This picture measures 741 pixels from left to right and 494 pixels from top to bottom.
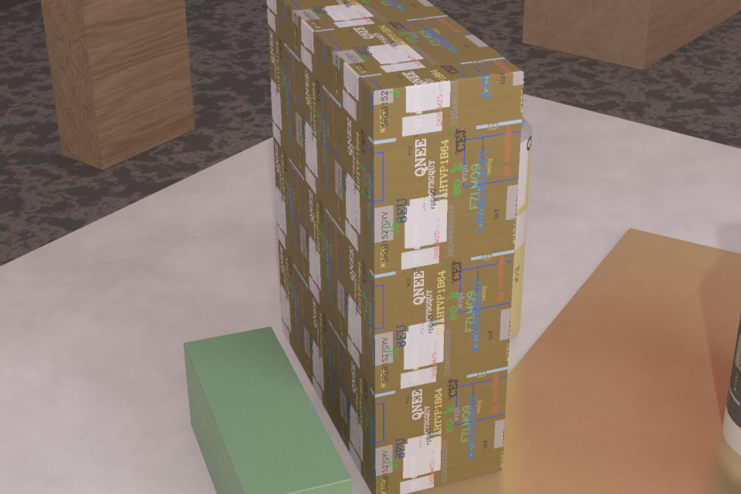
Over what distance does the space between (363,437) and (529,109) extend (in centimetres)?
51.0

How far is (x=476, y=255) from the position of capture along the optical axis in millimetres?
537

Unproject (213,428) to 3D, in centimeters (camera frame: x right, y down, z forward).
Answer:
(-7.3, 8.4, 56.2)

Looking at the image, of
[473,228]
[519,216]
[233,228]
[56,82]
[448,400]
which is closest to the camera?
[473,228]

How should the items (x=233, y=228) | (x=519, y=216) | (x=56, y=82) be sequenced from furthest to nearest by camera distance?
(x=56, y=82) > (x=233, y=228) > (x=519, y=216)

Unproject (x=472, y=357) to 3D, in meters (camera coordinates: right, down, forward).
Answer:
(0.047, 0.051, 0.563)

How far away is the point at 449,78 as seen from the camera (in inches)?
19.52

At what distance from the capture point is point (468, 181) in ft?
1.698

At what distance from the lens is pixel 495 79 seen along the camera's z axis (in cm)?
50.0

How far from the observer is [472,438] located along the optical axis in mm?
585

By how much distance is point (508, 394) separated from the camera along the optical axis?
0.660m

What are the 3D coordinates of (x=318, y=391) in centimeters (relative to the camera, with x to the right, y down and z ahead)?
(-2.8, 7.8, 65.7)

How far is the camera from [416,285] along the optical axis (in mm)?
533

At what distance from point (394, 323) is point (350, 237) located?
4.4 cm

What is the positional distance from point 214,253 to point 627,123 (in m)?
0.384

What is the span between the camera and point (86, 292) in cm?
76.5

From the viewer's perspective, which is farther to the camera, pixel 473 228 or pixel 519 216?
pixel 519 216

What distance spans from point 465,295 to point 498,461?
0.334ft

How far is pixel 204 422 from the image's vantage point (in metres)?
0.589

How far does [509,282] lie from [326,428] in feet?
0.481

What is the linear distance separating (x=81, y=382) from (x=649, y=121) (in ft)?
8.108

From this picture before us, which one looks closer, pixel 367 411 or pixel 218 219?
pixel 367 411

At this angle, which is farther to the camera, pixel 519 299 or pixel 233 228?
pixel 233 228
